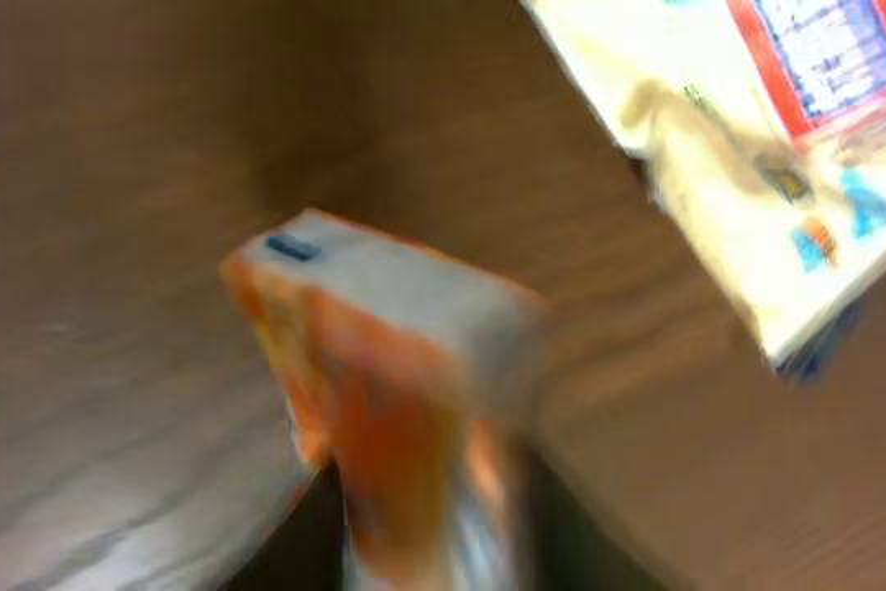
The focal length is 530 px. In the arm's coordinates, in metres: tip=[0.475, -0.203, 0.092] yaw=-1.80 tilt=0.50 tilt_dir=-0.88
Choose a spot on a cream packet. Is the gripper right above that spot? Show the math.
Cream packet: at (814, 130)
Going straight down, the gripper lands at: (334, 383)
Gap right in the image ~ 0.143 m
Gap up in the image ~ 0.086 m
Image right, in the arm's axes = (cos(yaw), sin(yaw)) = (cos(-1.80), sin(-1.80)) = (-0.227, -0.974)
Image up, in the arm's axes = (-sin(yaw), cos(yaw)) = (0.974, -0.227)
Move = gap right * image right + gap up * image up = 0.143 * (-0.227, -0.974) + 0.086 * (0.974, -0.227) = (0.051, -0.159) m
Target = tip + move = (0.475, -0.203) + (0.051, -0.159) = (0.526, -0.362) m
Length of the move = sqrt(0.051**2 + (-0.159)**2) = 0.167 m
Lined up (within 0.02 m)? 0.167 >= 0.02, so no
